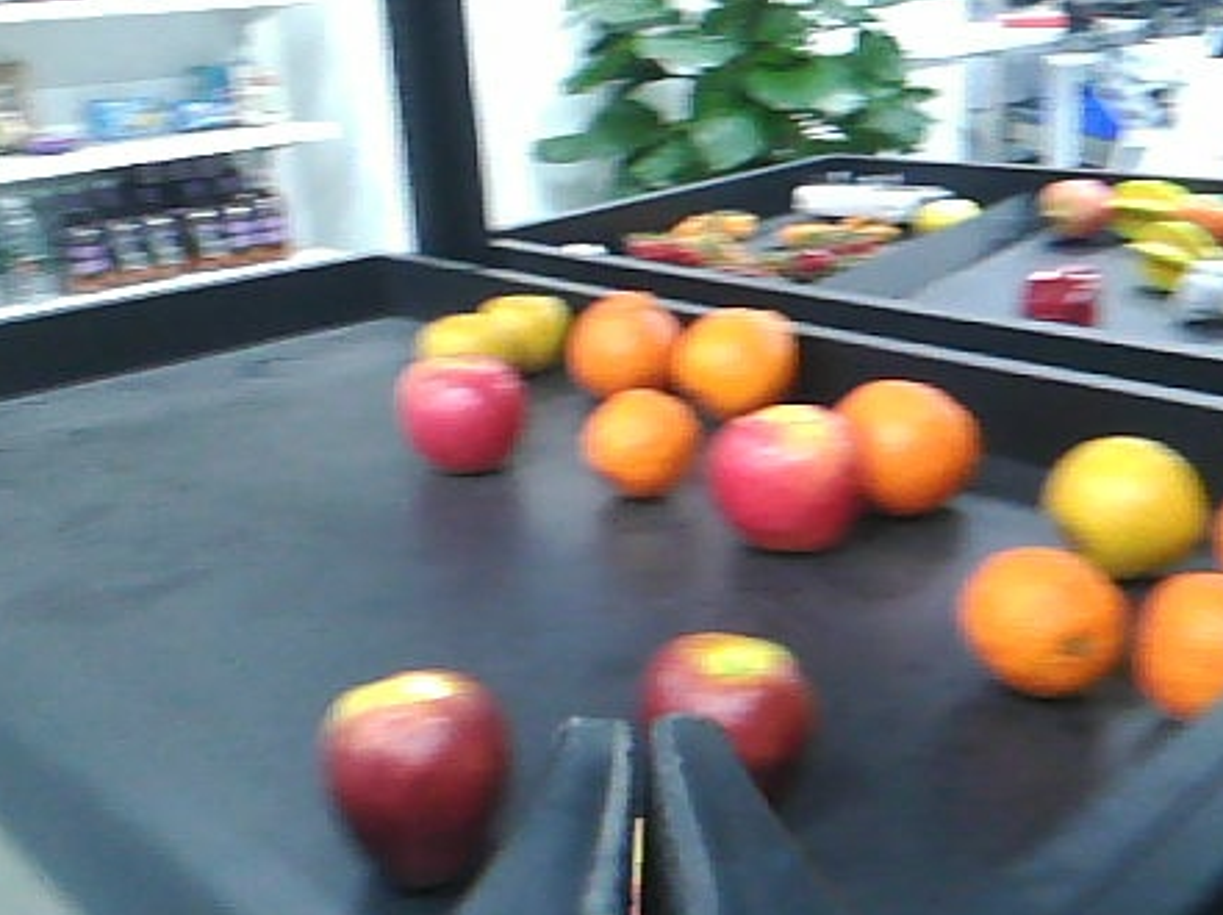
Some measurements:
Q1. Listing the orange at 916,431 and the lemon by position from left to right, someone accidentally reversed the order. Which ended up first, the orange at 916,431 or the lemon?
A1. the lemon

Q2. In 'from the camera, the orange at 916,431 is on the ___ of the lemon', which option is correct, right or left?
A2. left

